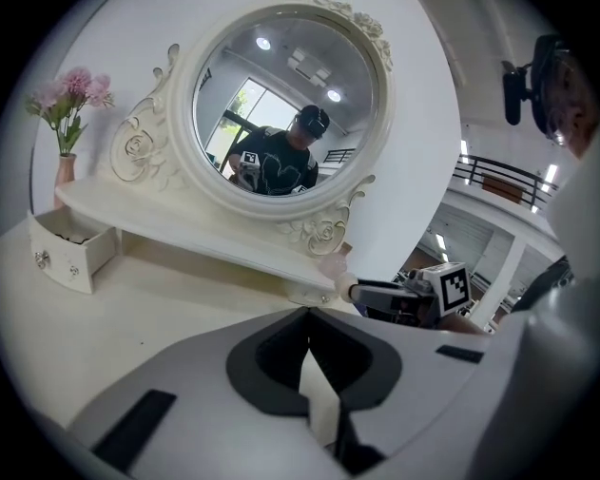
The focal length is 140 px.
Operator: i need the depth for pixel (192,313)
No need to be exact. Reply in plain English.
Robot: Looks like 19 centimeters.
Operator: i need the depth for pixel (379,315)
No need to be exact. Reply in plain English.
Robot: Looks like 19 centimeters.
Operator: i need the depth for pixel (378,252)
No need to be exact. Reply in plain English.
Robot: Looks like 64 centimeters.
Operator: i need the depth for pixel (383,328)
No need to be exact. Reply in plain English.
Robot: Looks like 7 centimeters.
